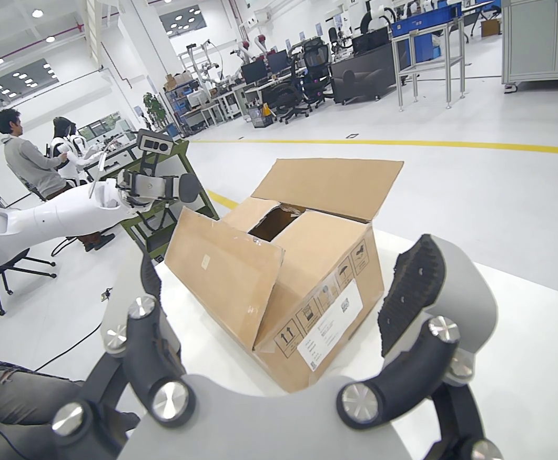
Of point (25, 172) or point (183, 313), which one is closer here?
point (183, 313)

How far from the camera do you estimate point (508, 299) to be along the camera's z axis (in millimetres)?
358

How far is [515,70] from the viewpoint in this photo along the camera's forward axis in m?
2.391

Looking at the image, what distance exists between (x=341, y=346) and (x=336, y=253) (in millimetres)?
162

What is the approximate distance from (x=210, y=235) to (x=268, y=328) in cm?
17.6

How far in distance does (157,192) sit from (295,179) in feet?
0.904

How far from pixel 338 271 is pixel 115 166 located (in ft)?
6.792

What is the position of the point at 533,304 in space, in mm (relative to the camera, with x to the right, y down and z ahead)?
(369, 109, 338)

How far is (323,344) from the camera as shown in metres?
0.354

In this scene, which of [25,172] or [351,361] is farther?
[25,172]

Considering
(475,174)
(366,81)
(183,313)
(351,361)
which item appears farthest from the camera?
(366,81)

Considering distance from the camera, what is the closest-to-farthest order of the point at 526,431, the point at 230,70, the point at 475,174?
the point at 526,431 → the point at 475,174 → the point at 230,70

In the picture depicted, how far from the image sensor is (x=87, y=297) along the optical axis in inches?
75.77

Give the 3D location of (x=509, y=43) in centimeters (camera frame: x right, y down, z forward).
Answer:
(237.0, -190.7, 229.7)

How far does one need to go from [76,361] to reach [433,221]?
7.364 ft

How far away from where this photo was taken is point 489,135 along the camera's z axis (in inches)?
77.21

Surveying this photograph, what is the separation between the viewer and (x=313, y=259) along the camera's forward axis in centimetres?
34.5

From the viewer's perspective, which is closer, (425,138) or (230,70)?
(425,138)

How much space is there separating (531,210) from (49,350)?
9.845 ft

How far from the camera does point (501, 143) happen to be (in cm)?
182.0

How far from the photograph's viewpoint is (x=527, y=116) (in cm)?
199.8

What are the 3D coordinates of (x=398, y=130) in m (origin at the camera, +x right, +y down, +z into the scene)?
(1.276, -1.068, 2.644)

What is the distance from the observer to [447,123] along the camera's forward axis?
2400 millimetres
